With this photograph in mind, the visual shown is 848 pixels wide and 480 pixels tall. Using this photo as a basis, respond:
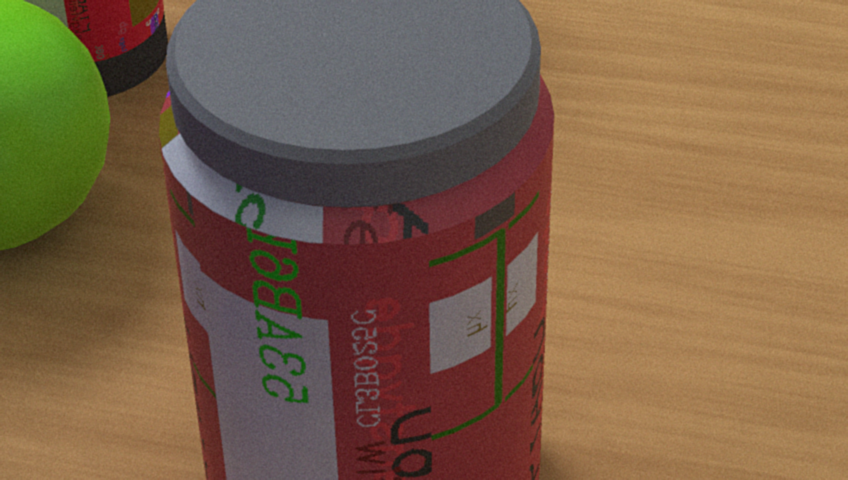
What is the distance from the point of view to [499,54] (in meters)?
0.387

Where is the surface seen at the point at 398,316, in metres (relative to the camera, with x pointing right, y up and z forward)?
(-0.005, -0.016, 0.388)

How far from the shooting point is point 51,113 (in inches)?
20.34

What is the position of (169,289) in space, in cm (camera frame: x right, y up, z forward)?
(-7.4, -1.4, 54.1)

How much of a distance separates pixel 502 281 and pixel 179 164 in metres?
0.073

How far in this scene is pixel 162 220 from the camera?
0.564 m

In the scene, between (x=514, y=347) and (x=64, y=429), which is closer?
(x=514, y=347)

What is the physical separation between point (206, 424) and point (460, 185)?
10.2 centimetres

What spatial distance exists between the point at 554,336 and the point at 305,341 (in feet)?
0.475

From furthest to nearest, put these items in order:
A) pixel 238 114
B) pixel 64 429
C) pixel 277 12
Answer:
1. pixel 64 429
2. pixel 277 12
3. pixel 238 114

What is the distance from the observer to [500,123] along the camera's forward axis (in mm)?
375

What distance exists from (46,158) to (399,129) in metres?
0.180

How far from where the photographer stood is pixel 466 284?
1.279 ft

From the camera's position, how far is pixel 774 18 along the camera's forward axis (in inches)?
25.24

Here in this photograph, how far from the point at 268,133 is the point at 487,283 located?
60 mm

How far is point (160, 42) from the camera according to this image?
0.621 meters

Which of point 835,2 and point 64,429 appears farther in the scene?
point 835,2

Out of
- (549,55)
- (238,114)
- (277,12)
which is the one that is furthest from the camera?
(549,55)

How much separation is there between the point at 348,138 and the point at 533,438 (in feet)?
0.381

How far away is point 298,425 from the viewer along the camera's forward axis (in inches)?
16.20

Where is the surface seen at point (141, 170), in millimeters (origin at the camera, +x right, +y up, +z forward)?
(-89, 22, 583)

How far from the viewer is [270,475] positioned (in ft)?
1.403
